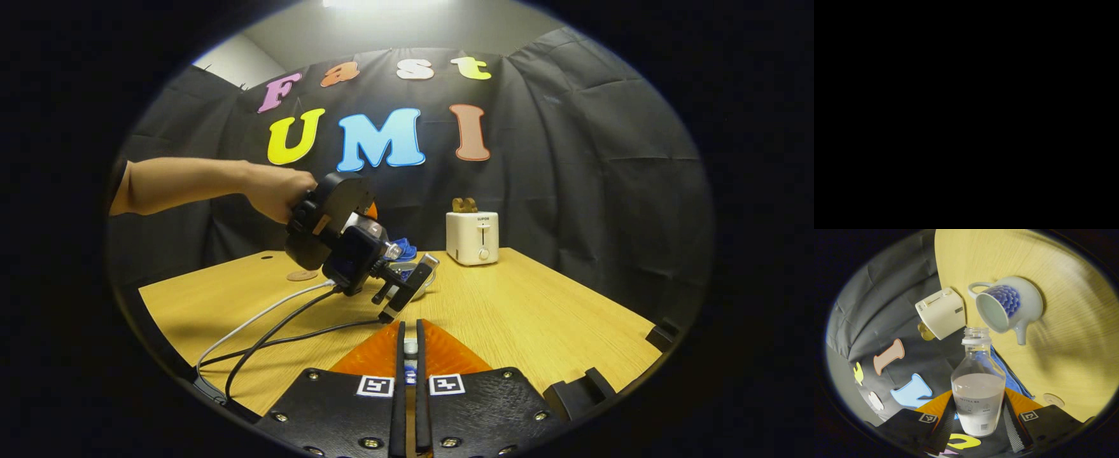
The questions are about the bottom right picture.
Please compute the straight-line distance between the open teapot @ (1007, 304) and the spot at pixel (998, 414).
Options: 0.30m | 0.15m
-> 0.15m
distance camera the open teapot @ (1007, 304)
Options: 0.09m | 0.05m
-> 0.09m
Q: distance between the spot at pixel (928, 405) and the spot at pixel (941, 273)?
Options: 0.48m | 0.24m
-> 0.48m
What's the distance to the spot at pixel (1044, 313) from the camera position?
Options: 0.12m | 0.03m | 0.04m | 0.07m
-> 0.12m
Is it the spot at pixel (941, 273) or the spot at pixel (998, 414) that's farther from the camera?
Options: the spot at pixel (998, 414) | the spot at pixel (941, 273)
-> the spot at pixel (941, 273)
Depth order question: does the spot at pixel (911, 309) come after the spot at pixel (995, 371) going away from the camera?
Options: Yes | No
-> Yes
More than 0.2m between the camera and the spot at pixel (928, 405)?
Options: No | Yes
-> No
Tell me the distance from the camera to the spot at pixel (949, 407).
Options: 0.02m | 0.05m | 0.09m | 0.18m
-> 0.09m
